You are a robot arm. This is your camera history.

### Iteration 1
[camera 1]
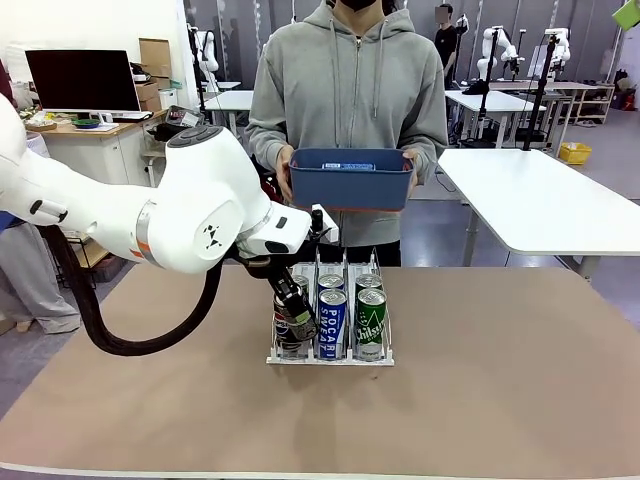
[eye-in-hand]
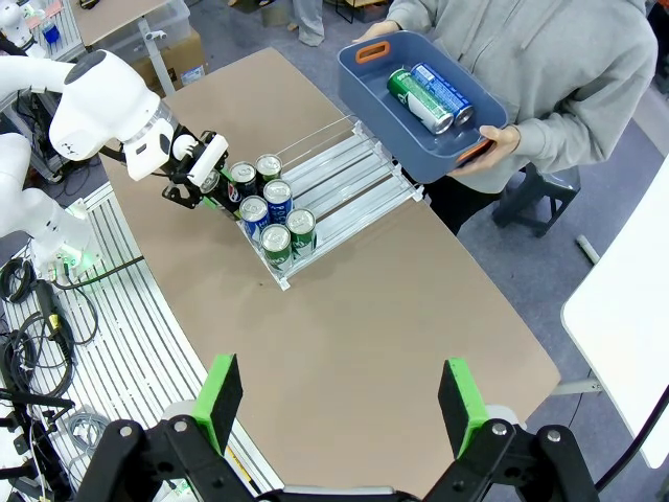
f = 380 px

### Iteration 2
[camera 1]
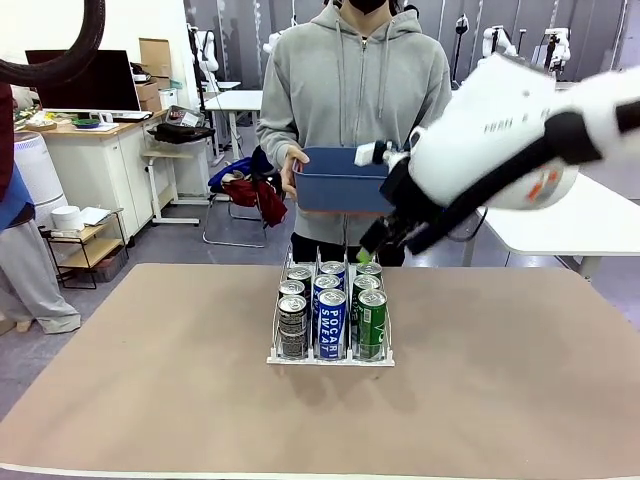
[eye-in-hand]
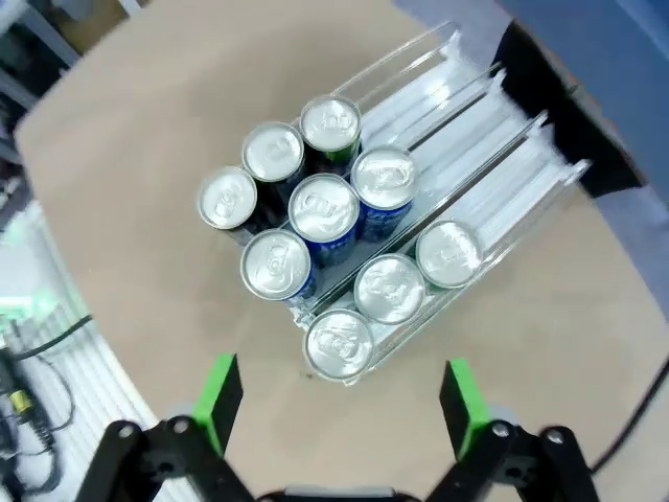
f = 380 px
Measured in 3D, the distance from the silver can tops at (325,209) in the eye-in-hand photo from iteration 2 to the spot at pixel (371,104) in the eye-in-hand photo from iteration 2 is 230 mm.
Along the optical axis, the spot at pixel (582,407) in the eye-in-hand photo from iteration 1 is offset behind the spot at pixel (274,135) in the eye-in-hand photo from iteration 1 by 651 mm.
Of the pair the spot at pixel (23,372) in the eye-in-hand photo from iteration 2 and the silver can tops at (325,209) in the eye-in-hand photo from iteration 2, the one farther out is the spot at pixel (23,372) in the eye-in-hand photo from iteration 2.
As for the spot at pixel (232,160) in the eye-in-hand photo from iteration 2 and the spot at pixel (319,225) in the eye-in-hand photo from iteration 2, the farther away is the spot at pixel (232,160) in the eye-in-hand photo from iteration 2.
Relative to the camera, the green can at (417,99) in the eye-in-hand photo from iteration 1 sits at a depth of 620 mm.
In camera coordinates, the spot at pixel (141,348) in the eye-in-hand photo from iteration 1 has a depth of 828 mm.
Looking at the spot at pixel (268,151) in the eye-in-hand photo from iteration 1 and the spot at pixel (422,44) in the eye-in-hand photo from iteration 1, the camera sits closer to the spot at pixel (422,44) in the eye-in-hand photo from iteration 1.
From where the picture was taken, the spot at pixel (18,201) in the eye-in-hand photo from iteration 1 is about 620 mm away.
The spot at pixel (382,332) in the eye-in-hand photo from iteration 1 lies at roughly 735 mm from the camera.
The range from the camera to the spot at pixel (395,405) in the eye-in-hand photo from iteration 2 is 389 mm.
